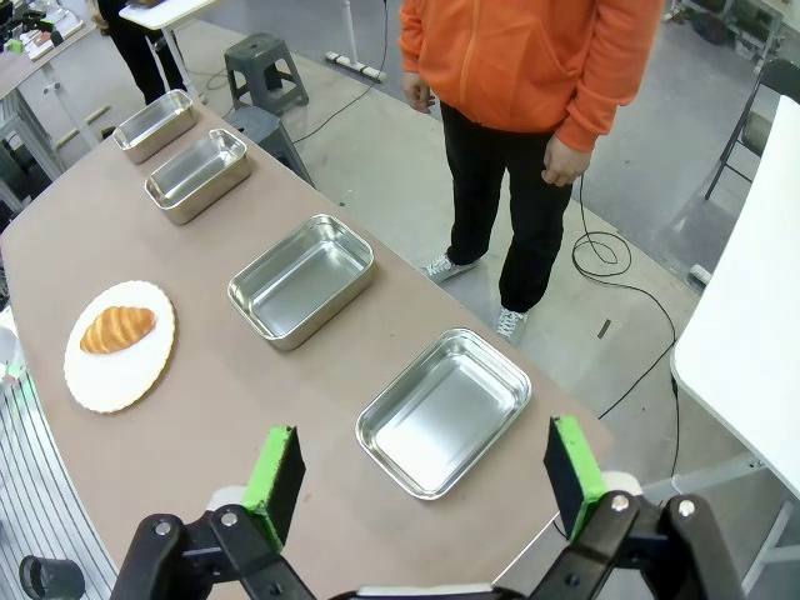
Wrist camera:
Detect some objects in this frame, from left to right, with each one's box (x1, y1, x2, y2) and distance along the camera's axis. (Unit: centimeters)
1. white plate: [64, 281, 175, 412]; 56.8 cm
2. croissant: [80, 306, 155, 354]; 59.1 cm
3. rectangular metal tray: [112, 90, 196, 164]; 84.1 cm
4. rectangular metal tray: [145, 129, 250, 224]; 75.7 cm
5. gray plastic stool: [225, 32, 309, 115]; 189.7 cm
6. gray plastic stool: [225, 106, 314, 186]; 151.8 cm
7. rectangular metal tray: [228, 215, 374, 350]; 63.2 cm
8. rectangular metal tray: [356, 329, 531, 500]; 53.0 cm
9. white table: [645, 98, 800, 592]; 53.6 cm

